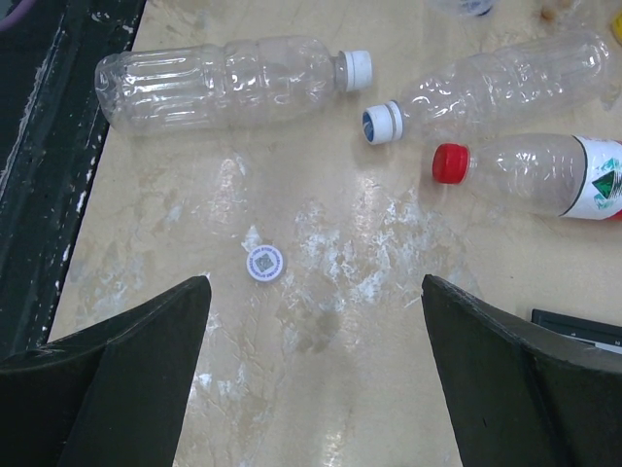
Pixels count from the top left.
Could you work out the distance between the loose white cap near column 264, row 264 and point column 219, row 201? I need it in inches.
3
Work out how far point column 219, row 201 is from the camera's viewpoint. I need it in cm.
32
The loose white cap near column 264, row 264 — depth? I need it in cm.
30
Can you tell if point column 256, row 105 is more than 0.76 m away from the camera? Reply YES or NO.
NO
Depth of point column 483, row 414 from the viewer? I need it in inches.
4
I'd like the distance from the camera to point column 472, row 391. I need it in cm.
11
